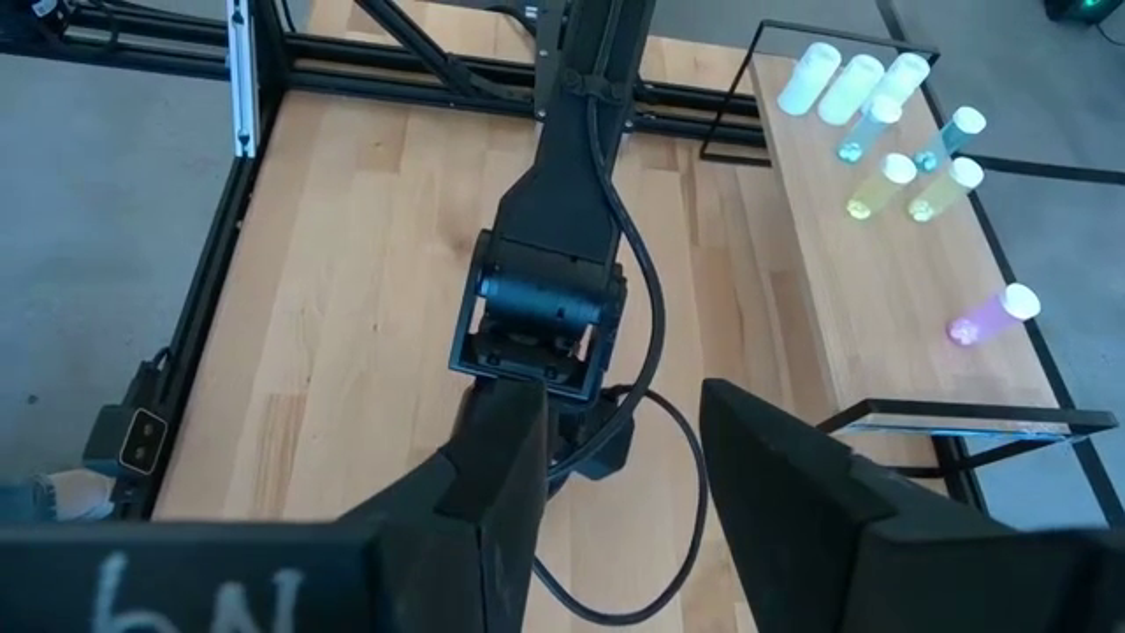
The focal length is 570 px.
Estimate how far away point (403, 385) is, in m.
0.52
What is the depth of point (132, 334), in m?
1.31
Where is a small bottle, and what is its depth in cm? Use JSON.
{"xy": [876, 190], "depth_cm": 47.8}
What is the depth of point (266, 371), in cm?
50.3
